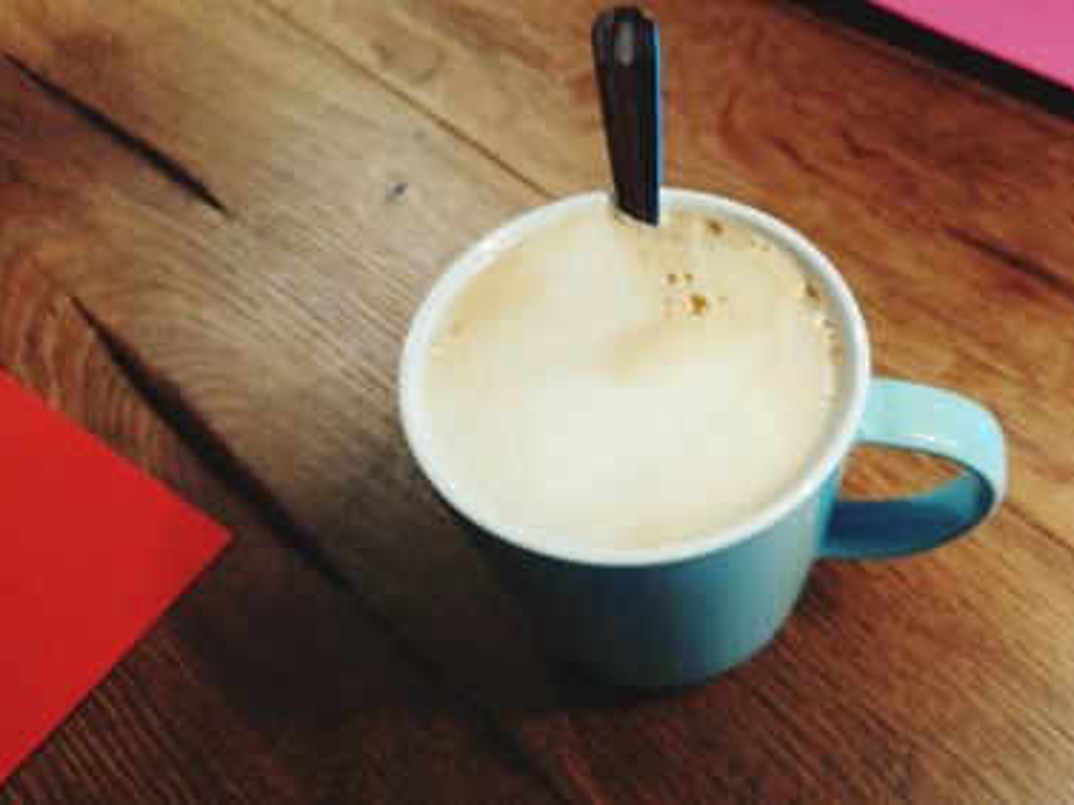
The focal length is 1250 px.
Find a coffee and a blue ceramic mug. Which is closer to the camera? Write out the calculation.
Coffee: at (632, 378), depth ~ 24.6 cm
Blue ceramic mug: at (749, 555), depth ~ 22.3 cm
Compare the depths: 22.3 < 24.6
Answer: blue ceramic mug
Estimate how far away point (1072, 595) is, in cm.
28.4
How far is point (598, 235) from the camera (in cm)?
26.3
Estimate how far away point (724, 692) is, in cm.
27.8
